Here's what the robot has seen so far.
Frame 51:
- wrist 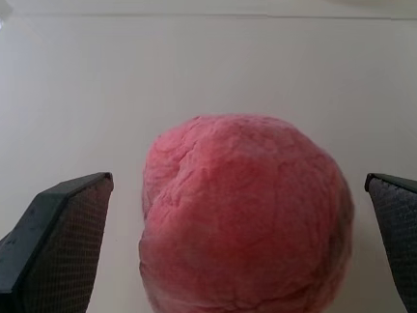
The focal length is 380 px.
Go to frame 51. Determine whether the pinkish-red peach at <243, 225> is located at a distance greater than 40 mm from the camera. yes
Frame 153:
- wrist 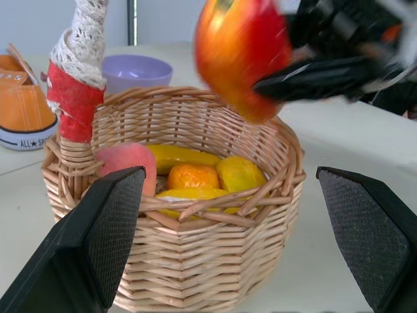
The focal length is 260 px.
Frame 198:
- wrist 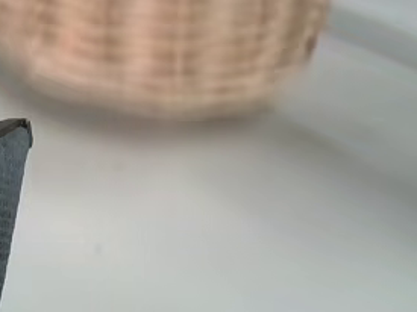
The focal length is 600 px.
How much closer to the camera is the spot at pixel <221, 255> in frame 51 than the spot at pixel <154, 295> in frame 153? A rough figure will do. 72 mm
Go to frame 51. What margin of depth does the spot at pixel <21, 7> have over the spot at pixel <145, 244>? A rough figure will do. 170 mm
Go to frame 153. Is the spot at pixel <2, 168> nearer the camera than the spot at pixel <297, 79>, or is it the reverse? the spot at pixel <297, 79>
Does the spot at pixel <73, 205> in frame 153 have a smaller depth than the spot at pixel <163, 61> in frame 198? yes
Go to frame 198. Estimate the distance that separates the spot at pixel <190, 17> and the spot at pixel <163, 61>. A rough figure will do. 24 mm
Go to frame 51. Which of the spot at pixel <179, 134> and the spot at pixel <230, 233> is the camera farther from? the spot at pixel <179, 134>
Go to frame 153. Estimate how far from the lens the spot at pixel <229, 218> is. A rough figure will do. 132 mm
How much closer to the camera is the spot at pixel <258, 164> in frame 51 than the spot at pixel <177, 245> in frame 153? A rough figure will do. 47 mm
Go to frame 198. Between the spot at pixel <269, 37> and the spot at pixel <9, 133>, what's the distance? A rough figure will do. 210 mm
